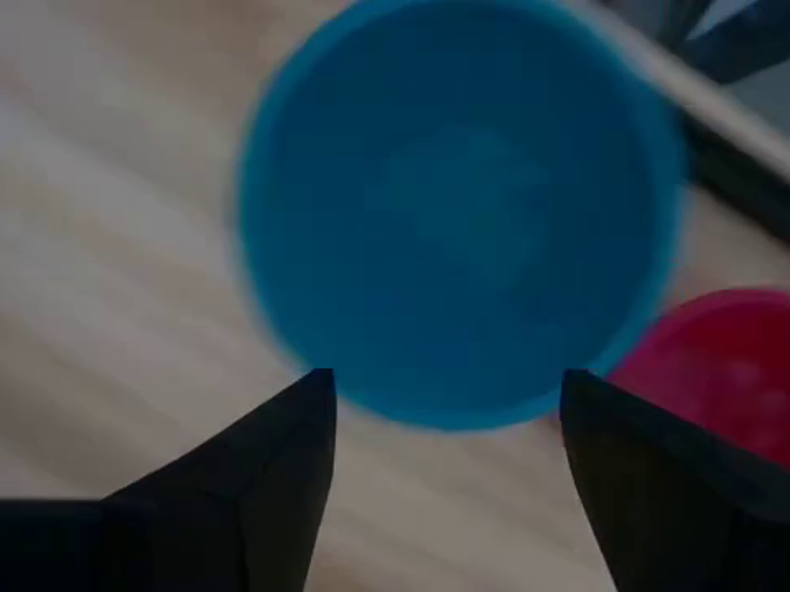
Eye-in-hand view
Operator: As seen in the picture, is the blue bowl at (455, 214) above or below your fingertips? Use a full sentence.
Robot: In the picture, the blue bowl at (455, 214) is above the fingertips.
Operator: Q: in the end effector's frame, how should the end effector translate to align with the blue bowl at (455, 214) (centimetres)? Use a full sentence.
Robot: To aim the arm at the blue bowl at (455, 214), jog it 1.8cm to the right and 0.5cm up.
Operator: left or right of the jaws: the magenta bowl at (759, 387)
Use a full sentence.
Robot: Horizontally, the magenta bowl at (759, 387) is offset from the gripper to the right.
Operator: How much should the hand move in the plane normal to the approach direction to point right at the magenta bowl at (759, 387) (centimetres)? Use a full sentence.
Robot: The sideways and vertical offset from the gripper's axis to the magenta bowl at (759, 387) is 16.3cm to the right and 7.1cm down.
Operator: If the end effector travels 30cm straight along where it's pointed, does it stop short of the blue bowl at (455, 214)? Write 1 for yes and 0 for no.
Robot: 0
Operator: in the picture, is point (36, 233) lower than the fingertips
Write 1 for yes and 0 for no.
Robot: 0.
